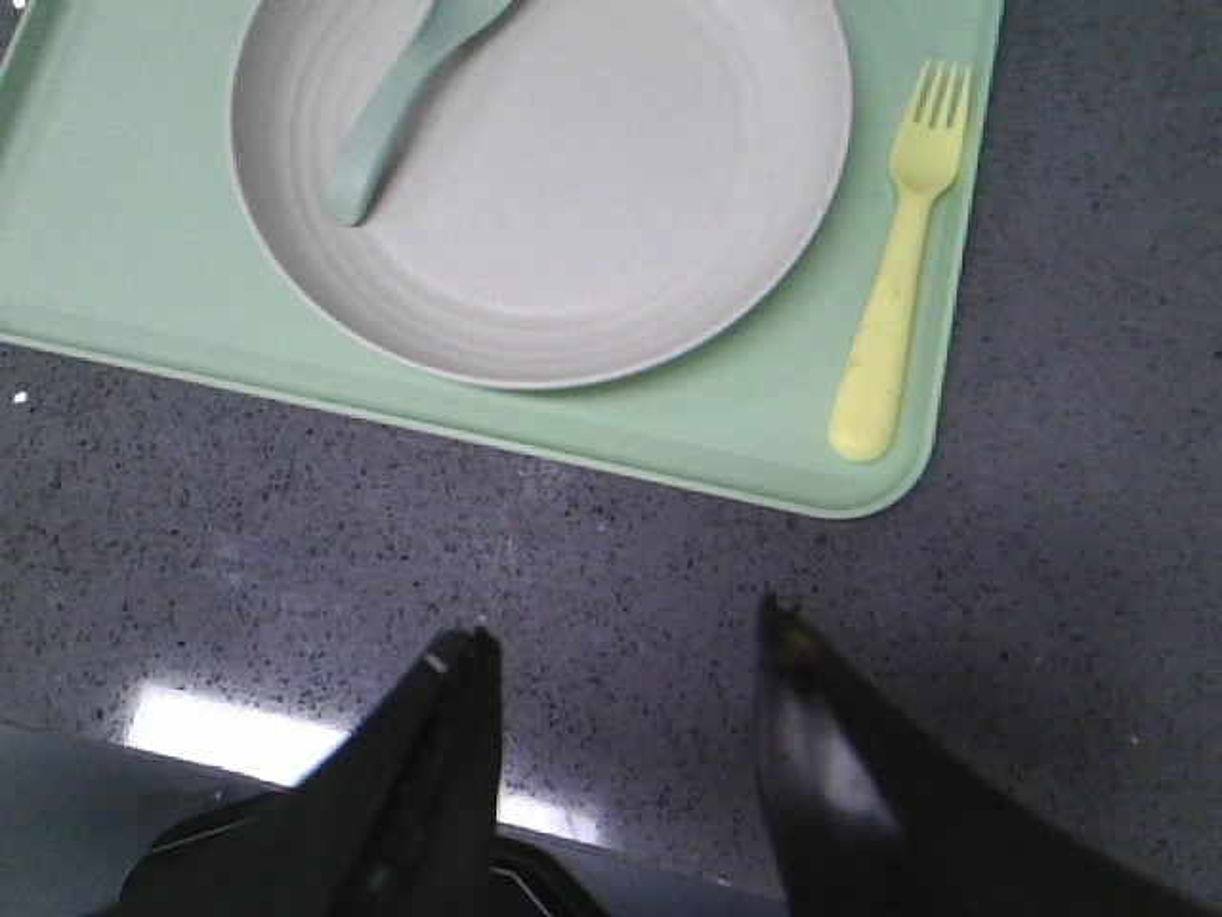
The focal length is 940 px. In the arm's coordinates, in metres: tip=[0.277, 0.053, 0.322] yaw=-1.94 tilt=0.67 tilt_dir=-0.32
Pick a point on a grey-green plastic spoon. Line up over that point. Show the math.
Grey-green plastic spoon: at (379, 142)
Spot straight below the gripper: (655, 719)
Error right in the picture ≈ -0.095 m
Error up in the picture ≈ 0.211 m
Picture right, in the arm's axes = (cos(yaw), sin(yaw)) = (cos(-1.94), sin(-1.94)) = (-0.361, -0.933)
Picture up, in the arm's axes = (-sin(yaw), cos(yaw)) = (0.933, -0.361)
Move = error right · picture right + error up · picture up = -0.095 · (-0.361, -0.933) + 0.211 · (0.933, -0.361) = (0.231, 0.012) m
New position = tip + move = (0.277, 0.053) + (0.231, 0.012) = (0.508, 0.065) m
Distance to move = √(0.231² + 0.012²) = 0.231 m
Lined up already (within 0.02 m)? 0.231 ≥ 0.02, so no
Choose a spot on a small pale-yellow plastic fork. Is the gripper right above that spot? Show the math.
Small pale-yellow plastic fork: at (927, 151)
Spot straight below the gripper: (655, 719)
Error right in the picture ≈ 0.112 m
Error up in the picture ≈ 0.205 m
Picture right, in the arm's axes = (cos(yaw), sin(yaw)) = (cos(-1.94), sin(-1.94)) = (-0.361, -0.933)
Picture up, in the arm's axes = (-sin(yaw), cos(yaw)) = (0.933, -0.361)
Move = error right · picture right + error up · picture up = 0.112 · (-0.361, -0.933) + 0.205 · (0.933, -0.361) = (0.151, -0.179) m
New position = tip + move = (0.277, 0.053) + (0.151, -0.179) = (0.428, -0.126) m
Distance to move = √(0.151² + (-0.179)²) = 0.234 m
Lined up (within 0.02 m)? 0.234 ≥ 0.02, so no
